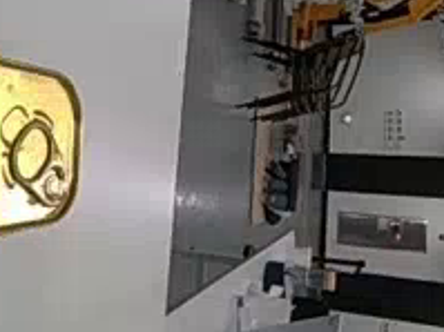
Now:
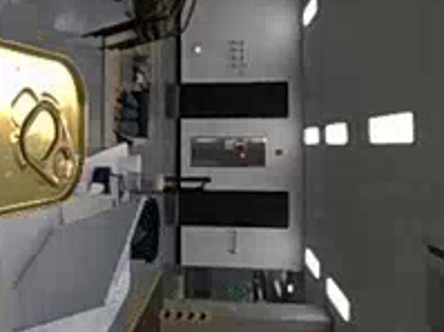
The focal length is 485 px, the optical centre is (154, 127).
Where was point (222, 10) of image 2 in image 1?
[378, 78]
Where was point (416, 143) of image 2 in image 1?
out of view
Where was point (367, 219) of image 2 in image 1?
out of view
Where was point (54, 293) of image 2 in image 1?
out of view
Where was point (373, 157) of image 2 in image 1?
out of view
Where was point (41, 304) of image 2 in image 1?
out of view
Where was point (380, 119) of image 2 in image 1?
out of view
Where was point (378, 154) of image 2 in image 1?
out of view
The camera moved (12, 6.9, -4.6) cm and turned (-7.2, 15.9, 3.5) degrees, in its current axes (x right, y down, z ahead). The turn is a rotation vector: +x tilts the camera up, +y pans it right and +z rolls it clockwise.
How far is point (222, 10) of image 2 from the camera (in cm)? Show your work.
Same point in image 1: (378, 78)
Lens distortion: small
With the camera's turn undone = (378, 78) rotated by (7.2, -15.9, -3.5) degrees = (228, 13)
Parallax in x = 228 - 222 = 6 px, too small to triangulate
Estimated depth ≈ 798.2 cm
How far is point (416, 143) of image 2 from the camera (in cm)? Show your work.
Same point in image 1: out of view, so can't triangulate
Estimated depth ≈ 398.9 cm
